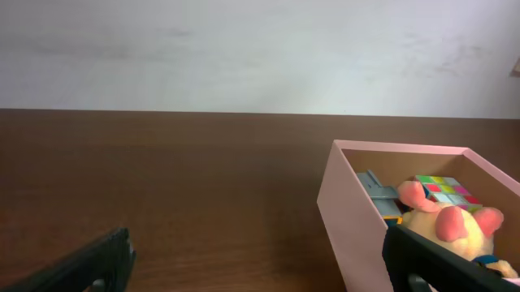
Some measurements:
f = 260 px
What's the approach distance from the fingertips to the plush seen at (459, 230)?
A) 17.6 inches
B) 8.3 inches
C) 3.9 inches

C) 3.9 inches

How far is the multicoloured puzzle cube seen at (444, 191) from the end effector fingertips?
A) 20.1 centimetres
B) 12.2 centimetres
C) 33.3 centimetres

C) 33.3 centimetres

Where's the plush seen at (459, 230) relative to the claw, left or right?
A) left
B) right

B) right

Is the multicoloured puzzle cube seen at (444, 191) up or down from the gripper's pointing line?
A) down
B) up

A) down

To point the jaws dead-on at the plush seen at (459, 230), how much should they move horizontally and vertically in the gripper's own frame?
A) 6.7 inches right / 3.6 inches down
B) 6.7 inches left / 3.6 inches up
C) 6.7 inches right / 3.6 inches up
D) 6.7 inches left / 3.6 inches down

A) 6.7 inches right / 3.6 inches down

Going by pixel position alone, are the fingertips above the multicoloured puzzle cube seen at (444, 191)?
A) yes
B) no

B) no

